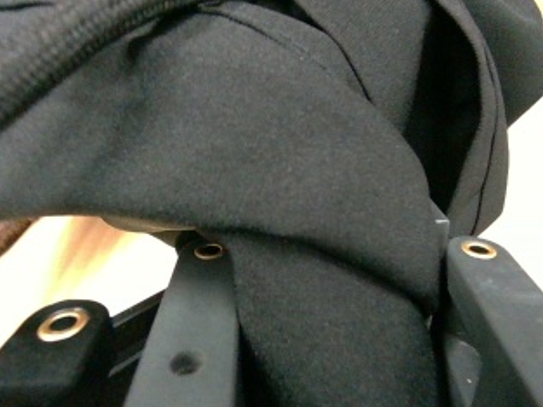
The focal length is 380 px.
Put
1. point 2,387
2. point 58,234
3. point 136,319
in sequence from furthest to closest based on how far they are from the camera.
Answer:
point 58,234 → point 136,319 → point 2,387

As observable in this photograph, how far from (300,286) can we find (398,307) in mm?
20

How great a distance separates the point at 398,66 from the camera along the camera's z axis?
8.4 centimetres

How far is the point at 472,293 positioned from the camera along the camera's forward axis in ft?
0.21

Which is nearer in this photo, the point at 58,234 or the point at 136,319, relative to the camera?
the point at 136,319

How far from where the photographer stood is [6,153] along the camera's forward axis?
67 mm

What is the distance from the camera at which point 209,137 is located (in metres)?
0.07

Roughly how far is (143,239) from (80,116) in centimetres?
13.8

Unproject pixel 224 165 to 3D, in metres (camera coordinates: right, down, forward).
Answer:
(-0.008, -0.007, 0.068)

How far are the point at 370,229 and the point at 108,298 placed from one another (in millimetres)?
155

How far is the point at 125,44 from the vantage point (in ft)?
0.23

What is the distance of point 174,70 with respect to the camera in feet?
0.23

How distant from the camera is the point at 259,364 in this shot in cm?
6.5

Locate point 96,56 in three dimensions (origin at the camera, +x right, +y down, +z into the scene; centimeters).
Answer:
(-3.1, -2.6, 6.8)

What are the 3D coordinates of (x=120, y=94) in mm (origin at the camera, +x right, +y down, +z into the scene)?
(-27, -20, 70)

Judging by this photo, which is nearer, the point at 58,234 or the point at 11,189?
the point at 11,189

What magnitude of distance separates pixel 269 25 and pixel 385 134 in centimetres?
3.1

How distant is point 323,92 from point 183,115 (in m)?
0.03

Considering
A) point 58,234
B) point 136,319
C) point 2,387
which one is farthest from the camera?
point 58,234

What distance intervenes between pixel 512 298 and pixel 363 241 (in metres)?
0.03

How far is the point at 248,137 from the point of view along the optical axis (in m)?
0.07

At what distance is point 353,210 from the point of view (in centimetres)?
6.9
